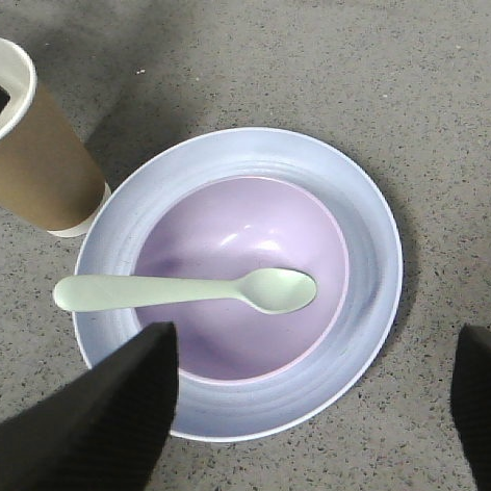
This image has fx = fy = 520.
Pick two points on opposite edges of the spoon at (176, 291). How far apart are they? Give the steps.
Real size ≈ 15.4 cm
Edge pixels: (53, 291), (315, 291)
Apparent size = 315 − 53 = 262 px
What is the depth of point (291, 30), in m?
0.482
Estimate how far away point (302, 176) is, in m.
0.387
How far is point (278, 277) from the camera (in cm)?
34.6
